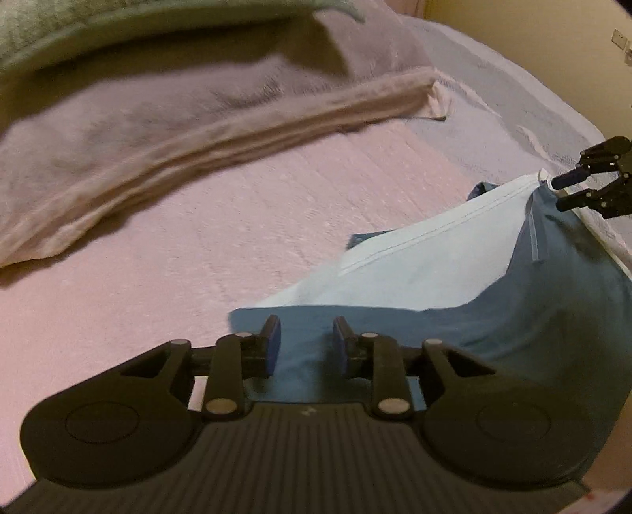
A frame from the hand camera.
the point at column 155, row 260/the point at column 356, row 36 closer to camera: The point at column 155, row 260
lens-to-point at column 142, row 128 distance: 21.7 cm
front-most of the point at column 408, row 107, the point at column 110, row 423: The point at column 110, row 423
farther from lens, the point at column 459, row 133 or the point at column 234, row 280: The point at column 459, row 133
